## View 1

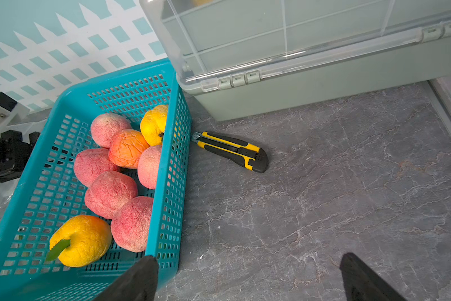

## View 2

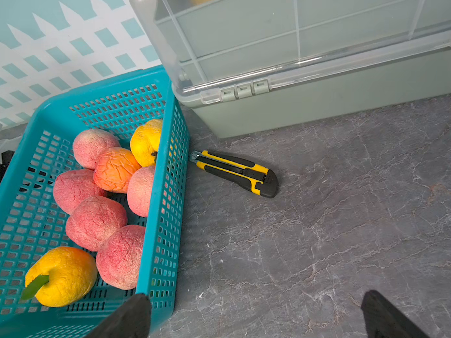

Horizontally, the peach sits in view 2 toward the left.
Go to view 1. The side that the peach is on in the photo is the left.
